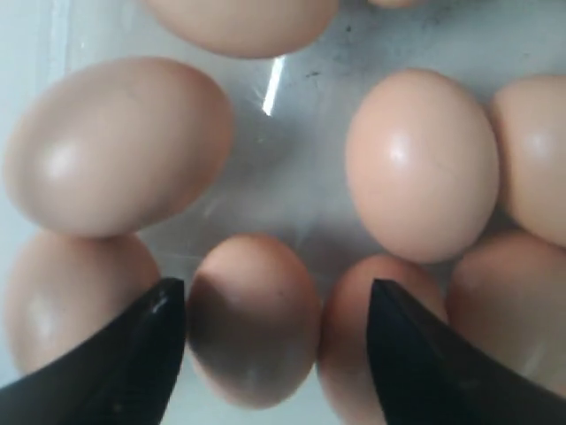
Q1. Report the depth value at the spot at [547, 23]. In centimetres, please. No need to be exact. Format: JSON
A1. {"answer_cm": 14}

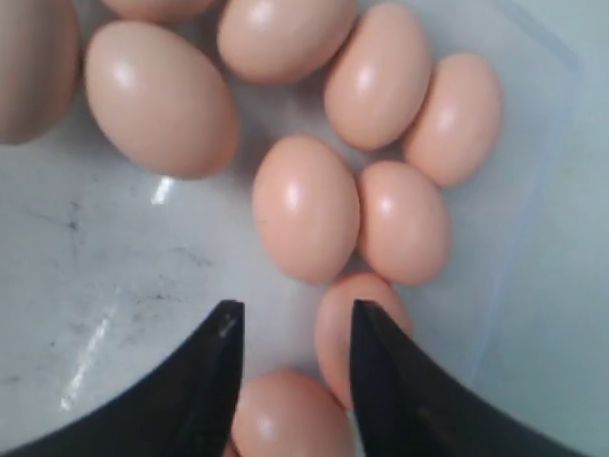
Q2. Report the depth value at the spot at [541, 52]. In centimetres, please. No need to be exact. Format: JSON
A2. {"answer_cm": 27}

